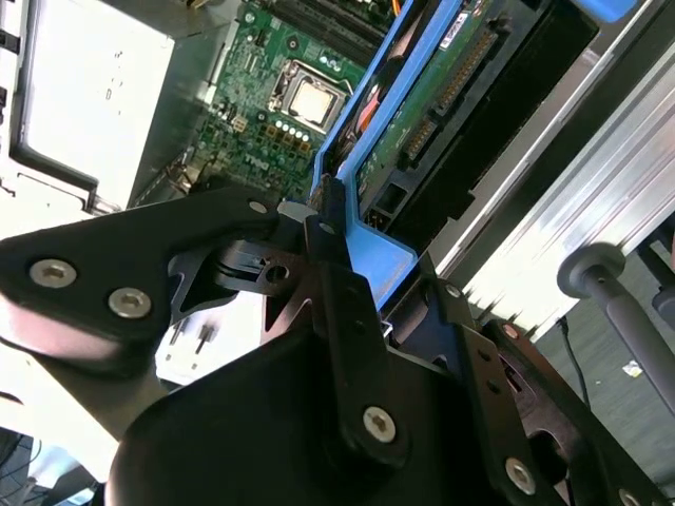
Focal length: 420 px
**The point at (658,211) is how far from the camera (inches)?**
roughly 19.1 inches

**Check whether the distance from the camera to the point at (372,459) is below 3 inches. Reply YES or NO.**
YES

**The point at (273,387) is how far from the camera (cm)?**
roughly 7.1 centimeters

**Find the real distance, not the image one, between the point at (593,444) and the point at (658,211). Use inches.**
roughly 20.3 inches

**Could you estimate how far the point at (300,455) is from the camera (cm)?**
roughly 6.3 centimeters

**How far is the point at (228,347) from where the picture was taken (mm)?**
roughly 603 millimeters

